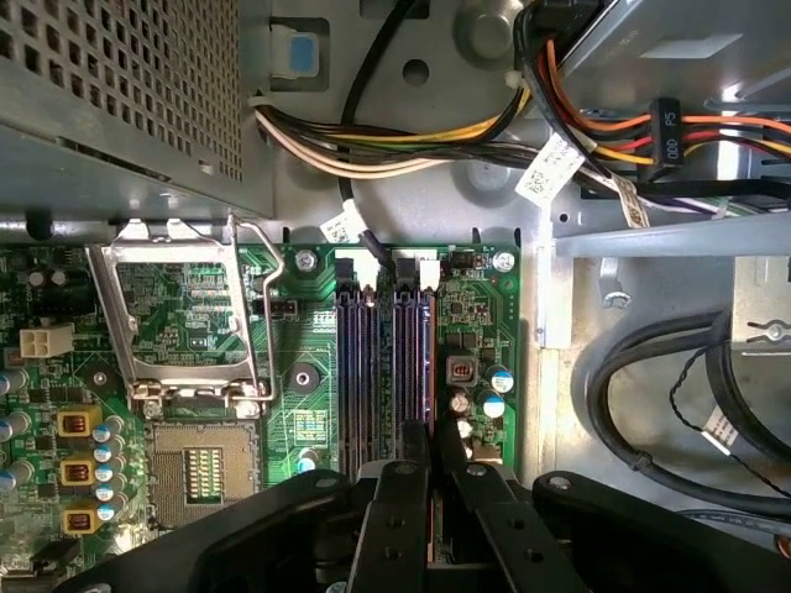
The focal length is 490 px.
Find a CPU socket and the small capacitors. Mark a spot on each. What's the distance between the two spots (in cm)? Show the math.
CPU socket: at (192, 470), depth ≈ 18.3 cm
Small capacitors: at (494, 395), depth ≈ 17.6 cm
Difference in the image plane ≈ 11.6 cm
Depth difference = 18.3 − 17.6 = 0.7 cm
Straight-line distance = √(difference in the image plane² + depth difference²) = √(11.6² + 0.7²) = 11.6 cm
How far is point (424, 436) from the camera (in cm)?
15.1
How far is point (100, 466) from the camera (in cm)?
17.6
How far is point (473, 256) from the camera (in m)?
0.18
